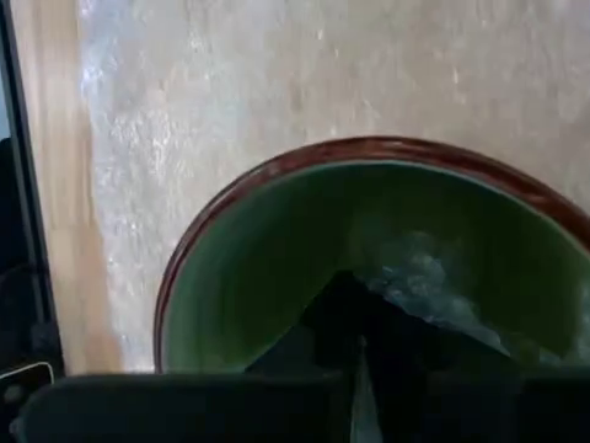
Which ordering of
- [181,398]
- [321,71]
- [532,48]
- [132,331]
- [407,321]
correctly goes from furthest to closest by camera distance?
[132,331], [321,71], [532,48], [407,321], [181,398]

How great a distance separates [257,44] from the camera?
0.184 metres

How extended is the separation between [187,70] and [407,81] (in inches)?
4.30

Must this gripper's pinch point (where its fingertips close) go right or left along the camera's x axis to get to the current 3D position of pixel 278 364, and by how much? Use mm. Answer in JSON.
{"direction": "left", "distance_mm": 20}

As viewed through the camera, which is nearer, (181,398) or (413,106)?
(181,398)

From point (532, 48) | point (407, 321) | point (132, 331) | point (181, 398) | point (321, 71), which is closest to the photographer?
point (181, 398)

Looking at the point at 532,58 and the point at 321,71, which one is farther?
the point at 321,71

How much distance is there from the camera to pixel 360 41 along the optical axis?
0.537 ft

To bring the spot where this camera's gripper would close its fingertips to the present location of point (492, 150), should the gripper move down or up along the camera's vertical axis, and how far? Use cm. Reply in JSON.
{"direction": "up", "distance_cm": 4.5}

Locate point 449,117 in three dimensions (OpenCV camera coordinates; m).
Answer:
(0.060, -0.040, 0.151)

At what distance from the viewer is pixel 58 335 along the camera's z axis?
25.2cm

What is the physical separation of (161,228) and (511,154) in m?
0.168

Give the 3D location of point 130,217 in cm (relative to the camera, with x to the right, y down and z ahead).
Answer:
(-8.9, -0.2, 22.1)

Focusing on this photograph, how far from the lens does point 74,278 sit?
0.795 feet

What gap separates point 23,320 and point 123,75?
0.159 meters

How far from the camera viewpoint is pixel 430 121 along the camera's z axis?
15.4 centimetres

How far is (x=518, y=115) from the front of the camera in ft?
0.461

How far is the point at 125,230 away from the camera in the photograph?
8.79 inches

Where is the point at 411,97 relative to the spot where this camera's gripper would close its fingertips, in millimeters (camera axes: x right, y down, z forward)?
(29, -68, 48)

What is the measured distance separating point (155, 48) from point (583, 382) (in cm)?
22.5

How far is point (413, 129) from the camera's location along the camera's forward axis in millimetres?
157

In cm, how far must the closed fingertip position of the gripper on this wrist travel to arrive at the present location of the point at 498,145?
8.3

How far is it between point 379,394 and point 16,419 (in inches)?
9.37

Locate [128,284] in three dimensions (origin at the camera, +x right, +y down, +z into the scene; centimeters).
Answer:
(-9.1, 3.5, 22.5)

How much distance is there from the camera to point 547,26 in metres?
0.135

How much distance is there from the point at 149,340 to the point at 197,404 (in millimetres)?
204

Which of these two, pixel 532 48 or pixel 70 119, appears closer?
pixel 532 48
